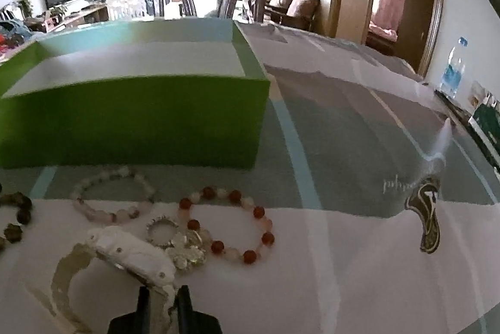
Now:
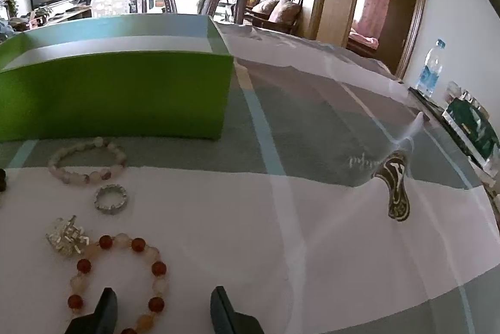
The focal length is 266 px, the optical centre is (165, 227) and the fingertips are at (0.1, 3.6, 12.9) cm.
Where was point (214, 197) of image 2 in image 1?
[249, 238]
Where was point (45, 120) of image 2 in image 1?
[65, 144]
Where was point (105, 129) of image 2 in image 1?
[130, 151]
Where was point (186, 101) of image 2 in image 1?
[219, 131]
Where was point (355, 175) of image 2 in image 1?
[389, 200]
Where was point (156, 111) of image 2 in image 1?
[186, 140]
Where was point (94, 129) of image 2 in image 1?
[119, 151]
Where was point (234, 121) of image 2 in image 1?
[266, 141]
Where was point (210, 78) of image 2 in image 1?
[243, 103]
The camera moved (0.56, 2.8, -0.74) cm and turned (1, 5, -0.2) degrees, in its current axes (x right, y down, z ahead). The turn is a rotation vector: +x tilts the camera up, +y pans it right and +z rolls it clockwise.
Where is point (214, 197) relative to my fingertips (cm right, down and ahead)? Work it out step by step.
Same point in image 1: (249, 238)
Lens distortion: small
With the camera's turn undone = (249, 238) rotated by (-1, -5, 0.2) degrees = (224, 243)
Shift in y = 243 - 197 = 46 px
Pixels from centre = 243 - 227 = 16 px
Depth = (focal length × move down - pixels from centre × move ahead) / shift = (266 × 2.8 - 16 × (-0.74)) / 46 = (744.8 - (-11.84)) / 46 = 756.64 / 46 = 16.4 cm
Right of the camera = (x - centre x) × depth / focal length = (214 - 165) × 16.4 / 266 = 3.0 cm
Down from the camera = (y - centre y) × depth / focal length = (197 - 227) × 16.4 / 266 = -1.8 cm
From the fingertips = (right, down, depth) - fingertips = (3.0, -1.8, 16.4) - (0.1, 3.6, 12.9) = (2.9, -5.4, 3.5) cm
Is that point where the fingertips would close? no
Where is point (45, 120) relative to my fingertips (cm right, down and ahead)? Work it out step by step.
Same point in image 1: (65, 144)
Lens distortion: too large to triangulate
Depth by eye ≈ 19.5 cm
Right of the camera ≈ -10.1 cm
Down from the camera ≈ -9.0 cm
From the fingertips = (right, down, depth) - fingertips = (-10.1, -9.0, 19.5) - (0.1, 3.6, 12.9) = (-10.2, -12.6, 6.6) cm
Is that point where the fingertips would close? no
